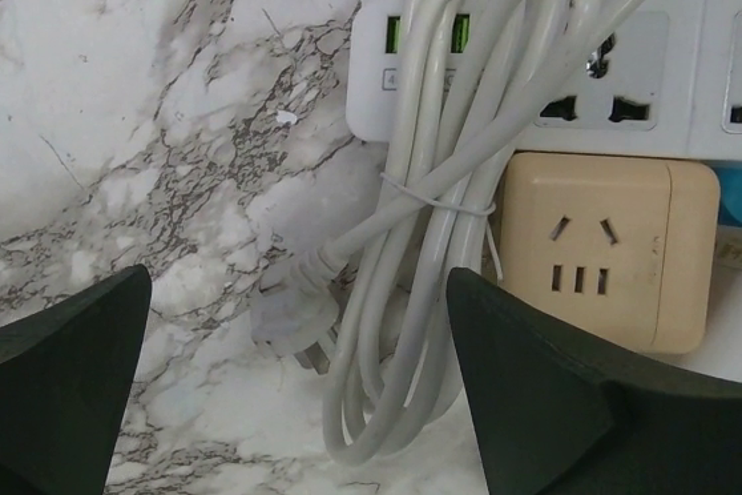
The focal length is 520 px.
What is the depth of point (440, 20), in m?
0.154
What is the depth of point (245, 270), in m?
0.221
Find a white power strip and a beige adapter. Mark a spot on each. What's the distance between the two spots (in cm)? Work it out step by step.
White power strip: pixel (657, 93), depth ≈ 14.8 cm
Beige adapter: pixel (607, 237), depth ≈ 14.7 cm
Gap across the image ≈ 4.4 cm
Depth gap = 14.8 − 14.7 = 0.1 cm
Total distance = √(gap across the image² + depth gap²) = √(4.4² + 0.1²) = 4.4 cm
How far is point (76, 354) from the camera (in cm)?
10.4
